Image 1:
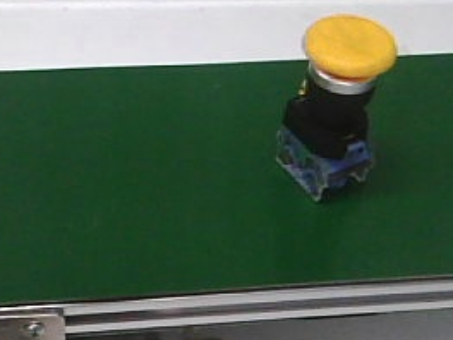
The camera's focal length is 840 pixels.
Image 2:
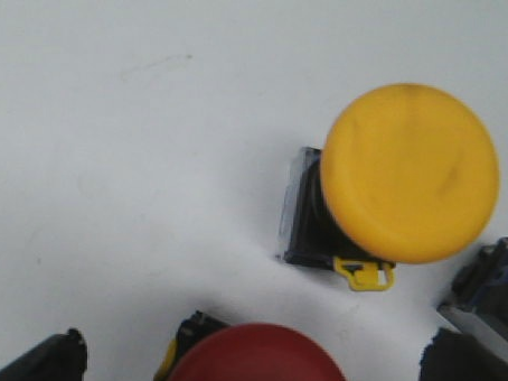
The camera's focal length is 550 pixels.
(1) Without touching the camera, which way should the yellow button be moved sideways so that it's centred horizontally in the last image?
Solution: left
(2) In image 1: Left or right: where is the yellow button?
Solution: right
